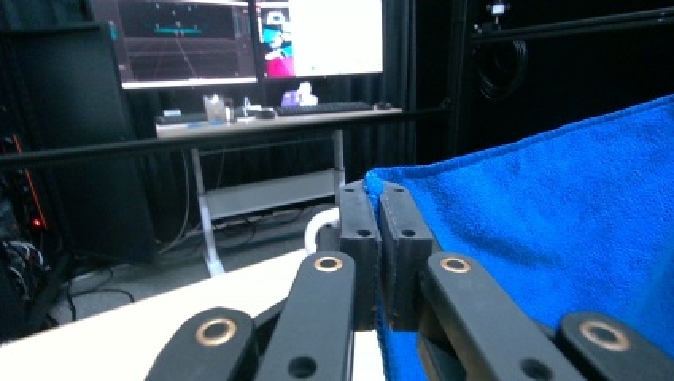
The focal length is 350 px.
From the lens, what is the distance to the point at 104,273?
167.2cm

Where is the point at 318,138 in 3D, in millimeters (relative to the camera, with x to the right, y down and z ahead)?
(-120, -334, 2217)

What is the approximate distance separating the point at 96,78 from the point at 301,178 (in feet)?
3.217

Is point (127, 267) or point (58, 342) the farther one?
point (127, 267)

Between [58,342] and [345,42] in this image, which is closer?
[58,342]

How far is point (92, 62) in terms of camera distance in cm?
127.3

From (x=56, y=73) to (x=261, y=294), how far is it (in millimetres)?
1482

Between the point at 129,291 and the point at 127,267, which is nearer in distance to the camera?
the point at 129,291

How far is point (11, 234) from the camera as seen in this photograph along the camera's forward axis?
141.1 centimetres

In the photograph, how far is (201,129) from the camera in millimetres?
1199

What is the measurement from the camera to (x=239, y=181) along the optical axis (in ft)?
6.661

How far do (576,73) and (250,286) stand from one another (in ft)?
4.138

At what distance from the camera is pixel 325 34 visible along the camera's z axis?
1674 millimetres

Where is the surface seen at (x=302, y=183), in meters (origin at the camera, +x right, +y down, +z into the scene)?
(-0.186, -0.041, 1.863)

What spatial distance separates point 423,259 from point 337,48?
1791 millimetres

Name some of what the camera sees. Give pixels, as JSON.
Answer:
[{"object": "blue cloth", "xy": [549, 230]}]

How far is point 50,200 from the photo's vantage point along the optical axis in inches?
62.33

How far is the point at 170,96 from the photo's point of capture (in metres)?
1.745
